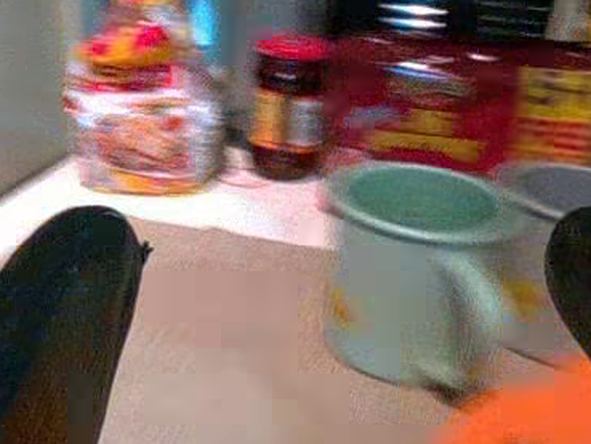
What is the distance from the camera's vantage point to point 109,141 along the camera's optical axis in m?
0.455

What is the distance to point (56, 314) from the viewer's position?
69 millimetres

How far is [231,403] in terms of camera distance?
0.928ft

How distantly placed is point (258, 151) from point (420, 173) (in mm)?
202

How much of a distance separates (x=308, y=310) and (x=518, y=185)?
129 mm

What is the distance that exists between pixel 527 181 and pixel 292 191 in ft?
0.642

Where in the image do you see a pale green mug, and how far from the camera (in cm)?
(402, 274), 27.2 cm

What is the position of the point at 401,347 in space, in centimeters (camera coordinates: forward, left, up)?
(28.8, -4.6, -5.4)

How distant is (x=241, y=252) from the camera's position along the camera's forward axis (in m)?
0.402

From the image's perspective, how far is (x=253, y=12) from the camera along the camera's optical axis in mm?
521

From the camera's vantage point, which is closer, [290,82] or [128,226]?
[128,226]

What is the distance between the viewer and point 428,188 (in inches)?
12.92

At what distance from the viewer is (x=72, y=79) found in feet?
1.469

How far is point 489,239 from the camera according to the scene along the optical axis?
10.44 inches

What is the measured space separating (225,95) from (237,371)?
0.852 feet

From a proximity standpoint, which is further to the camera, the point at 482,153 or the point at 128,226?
the point at 482,153

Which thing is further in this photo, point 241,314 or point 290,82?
point 290,82

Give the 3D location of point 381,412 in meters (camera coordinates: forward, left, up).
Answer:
(0.281, -0.037, -0.081)
